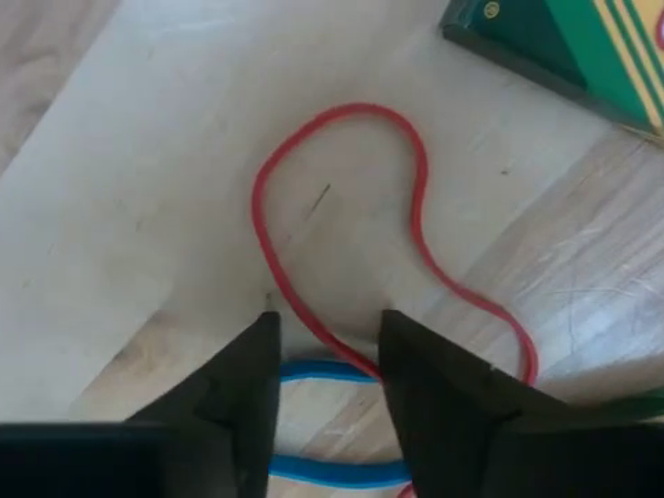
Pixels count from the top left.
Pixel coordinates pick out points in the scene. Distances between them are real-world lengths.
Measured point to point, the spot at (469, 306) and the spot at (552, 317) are 21 mm apart.
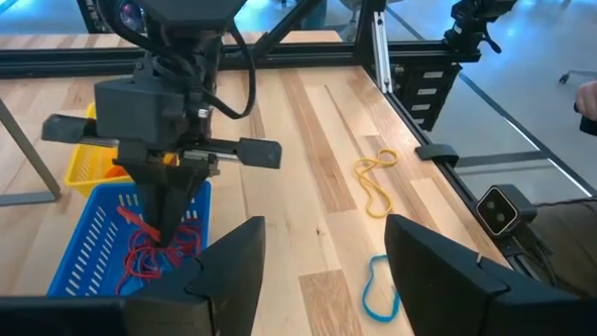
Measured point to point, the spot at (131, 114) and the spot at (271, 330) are 212 mm apart.
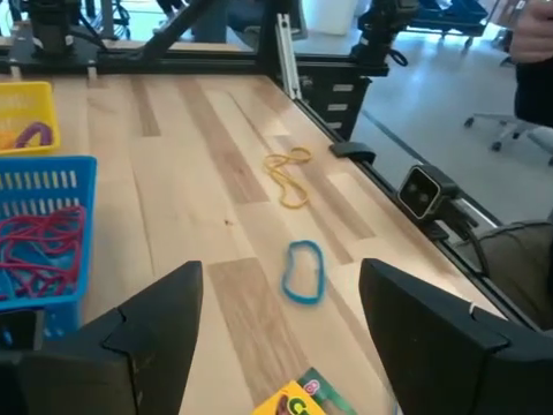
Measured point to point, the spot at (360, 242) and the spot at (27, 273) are 289 mm apart.
